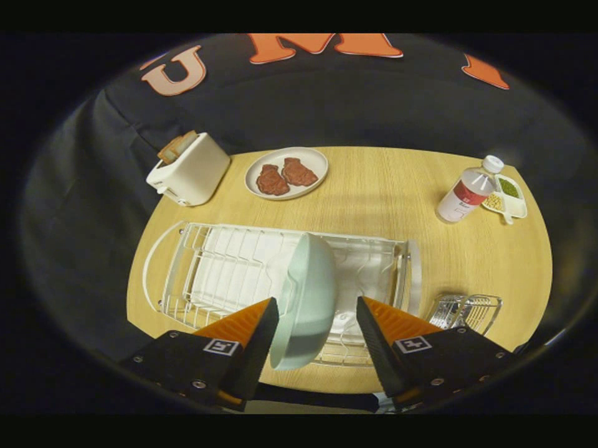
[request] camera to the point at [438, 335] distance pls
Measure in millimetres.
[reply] Estimated at 66 millimeters.
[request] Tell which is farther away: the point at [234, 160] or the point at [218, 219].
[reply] I'd go with the point at [234, 160].
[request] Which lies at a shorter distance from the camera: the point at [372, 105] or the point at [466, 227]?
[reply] The point at [466, 227].
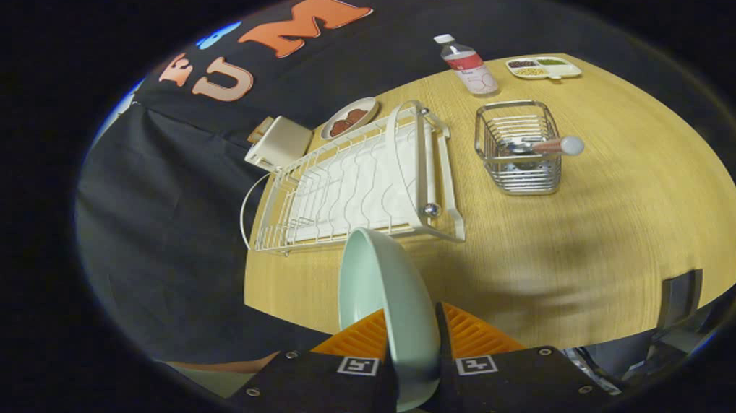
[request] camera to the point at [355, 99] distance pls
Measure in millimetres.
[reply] Estimated at 752 millimeters.
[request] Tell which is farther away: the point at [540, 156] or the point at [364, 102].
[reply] I'd go with the point at [364, 102].
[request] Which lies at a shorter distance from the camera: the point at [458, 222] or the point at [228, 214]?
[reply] The point at [458, 222].
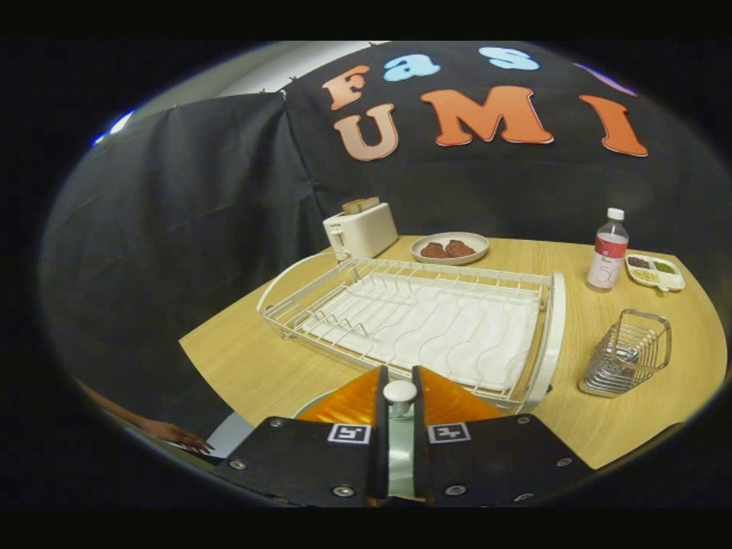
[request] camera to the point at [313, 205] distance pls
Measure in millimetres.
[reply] Estimated at 1116 millimeters.
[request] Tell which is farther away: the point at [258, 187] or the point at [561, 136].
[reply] I'd go with the point at [258, 187].
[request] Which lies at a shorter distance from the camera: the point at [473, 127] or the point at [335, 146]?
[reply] The point at [473, 127].
